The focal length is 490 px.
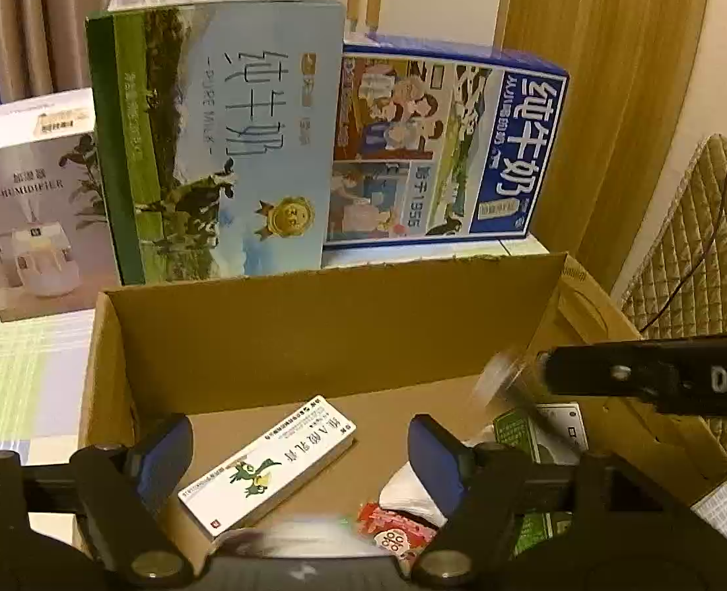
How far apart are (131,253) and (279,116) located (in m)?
0.179

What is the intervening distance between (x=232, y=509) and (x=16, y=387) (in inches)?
8.96

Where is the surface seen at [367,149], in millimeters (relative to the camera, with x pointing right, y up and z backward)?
(6, 146, -480)

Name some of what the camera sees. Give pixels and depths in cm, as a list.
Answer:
- curved wooden panel (599, 49): 60.9 cm
- white humidifier box (31, 207): 33.4 cm
- white medicine box (268, 472): 29.7 cm
- tall pale-blue milk carton (222, 148): 38.0 cm
- crinkly red wrapper (394, 528): 29.1 cm
- dark-blue milk carton (447, 141): 50.1 cm

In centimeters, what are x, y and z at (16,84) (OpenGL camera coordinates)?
(-84.3, 53.7, -92.0)

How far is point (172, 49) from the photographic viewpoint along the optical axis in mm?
309

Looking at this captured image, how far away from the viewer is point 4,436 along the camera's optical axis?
29.7cm

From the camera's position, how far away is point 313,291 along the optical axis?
304 mm

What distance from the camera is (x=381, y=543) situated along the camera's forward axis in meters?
0.286

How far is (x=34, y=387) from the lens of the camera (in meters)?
0.340

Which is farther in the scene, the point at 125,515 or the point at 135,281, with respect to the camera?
the point at 135,281

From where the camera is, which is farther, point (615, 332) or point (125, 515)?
point (615, 332)

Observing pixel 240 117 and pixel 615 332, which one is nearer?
pixel 615 332

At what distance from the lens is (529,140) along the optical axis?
52.8cm

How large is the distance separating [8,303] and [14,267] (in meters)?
0.045

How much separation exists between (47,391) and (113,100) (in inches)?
9.49

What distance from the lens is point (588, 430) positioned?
0.344 meters

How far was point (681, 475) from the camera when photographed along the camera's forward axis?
0.250 meters
